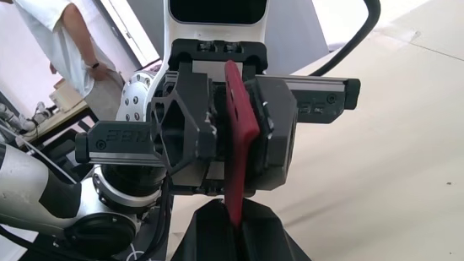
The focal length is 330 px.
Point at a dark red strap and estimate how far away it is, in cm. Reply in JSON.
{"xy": [245, 128], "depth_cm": 7.0}
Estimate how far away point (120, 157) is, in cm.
13.8
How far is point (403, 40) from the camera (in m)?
0.505
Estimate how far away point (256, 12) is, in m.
0.137
